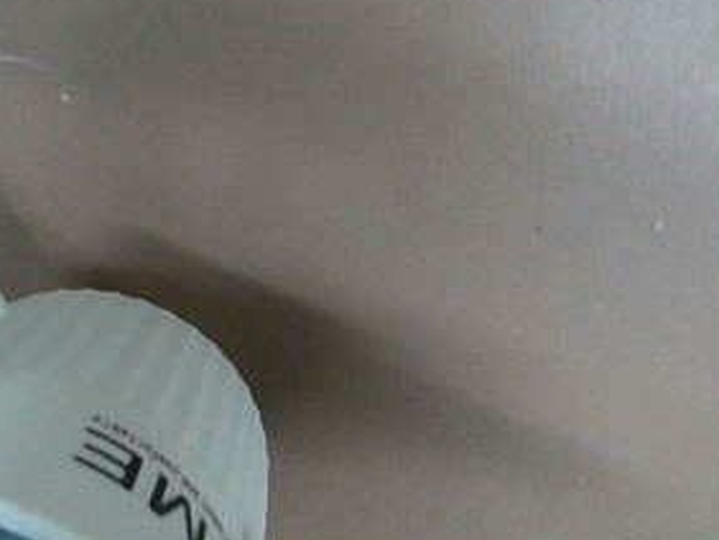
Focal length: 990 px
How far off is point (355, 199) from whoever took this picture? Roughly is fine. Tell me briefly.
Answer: Around 21 centimeters.
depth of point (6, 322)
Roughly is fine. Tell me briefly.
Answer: It's roughly 17 centimeters from the lens.
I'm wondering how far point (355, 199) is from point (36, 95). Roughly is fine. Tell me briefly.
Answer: 7 centimeters or so.
